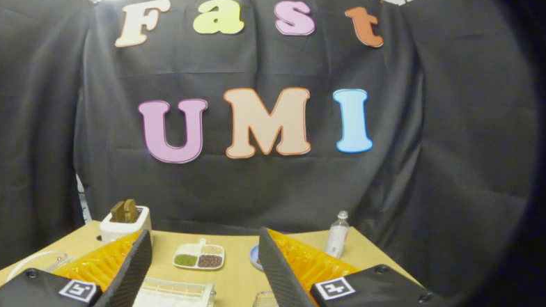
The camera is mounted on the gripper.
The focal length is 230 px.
Q: how far away is the point at (366, 202) from the camera in this shot
Roughly is fine.
A: 938 millimeters
Q: How far away from the viewer does the point at (226, 65) sit? Roughly is fine.
A: 865 millimeters
Q: Measure the point at (306, 197) to the point at (366, 202), straight line. Roughly is fine.
A: 288 millimeters
Q: What's the camera depth reading for the point at (306, 197)? Roughly is fine.
A: 920 millimeters
Q: need distance the point at (168, 222) to the point at (283, 179)
Roughly is fine.
A: 535 millimeters
Q: Estimate how far from the lens the point at (168, 222) is. Roughly is fine.
A: 873 millimeters
